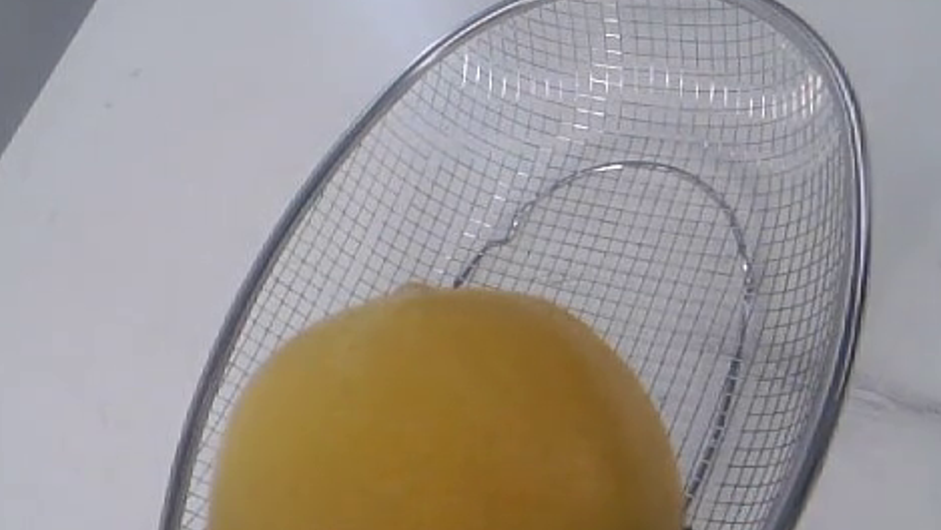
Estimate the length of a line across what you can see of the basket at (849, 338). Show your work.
Physical span ≈ 21.6 cm
Edges: (263, 245), (865, 275)
Span in pixels = √((865 − 263)² + (275 − 245)²) = 603 px
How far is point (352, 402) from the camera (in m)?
0.10
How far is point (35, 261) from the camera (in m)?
0.58
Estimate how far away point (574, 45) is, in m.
0.39
